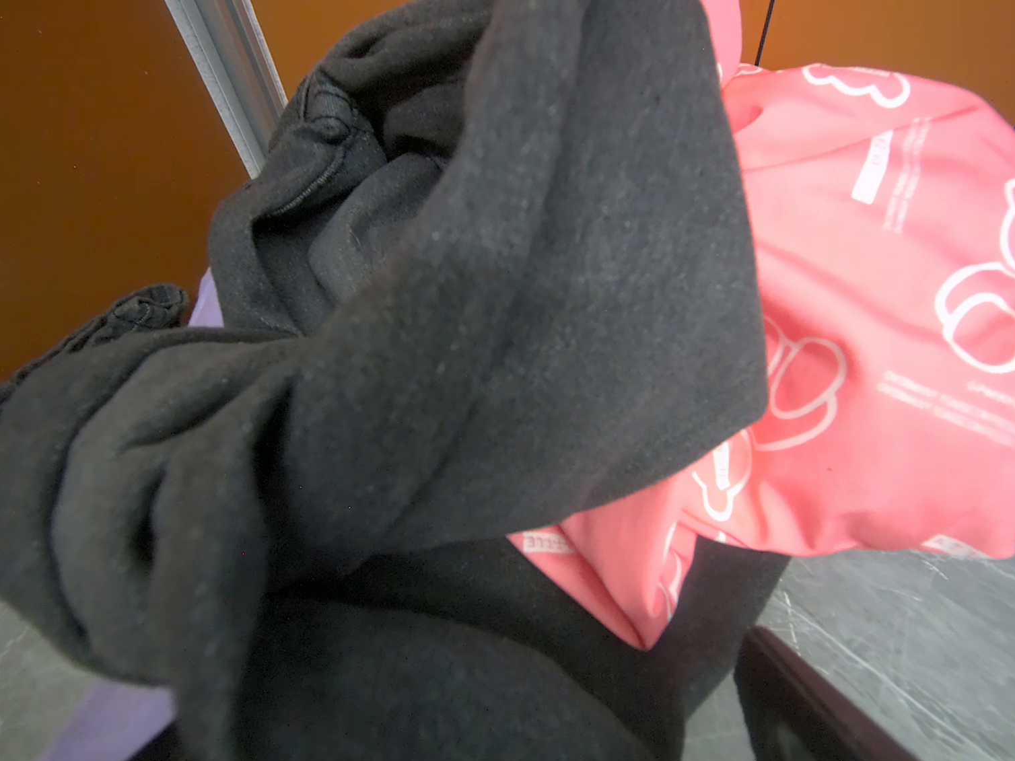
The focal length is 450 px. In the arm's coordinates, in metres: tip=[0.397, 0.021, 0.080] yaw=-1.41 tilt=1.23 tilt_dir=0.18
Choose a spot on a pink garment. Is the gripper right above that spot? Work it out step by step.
Pink garment: pixel (904, 315)
Going straight down, the gripper lands at: (533, 726)
Offset right in the image ≈ 0.092 m
Offset up in the image ≈ 0.057 m
Image right, in the arm's axes = (cos(yaw), sin(yaw)) = (cos(-1.41), sin(-1.41)) = (0.160, -0.987)
Image up, in the arm's axes = (-sin(yaw), cos(yaw)) = (0.987, 0.160)
Move = offset right · image right + offset up · image up = 0.092 · (0.160, -0.987) + 0.057 · (0.987, 0.160) = (0.071, -0.082) m
Target = tip + move = (0.397, 0.021) + (0.071, -0.082) = (0.468, -0.061) m
Distance to move = √(0.071² + (-0.082)²) = 0.108 m
Lined up (within 0.02 m)? 0.108 ≥ 0.02, so no
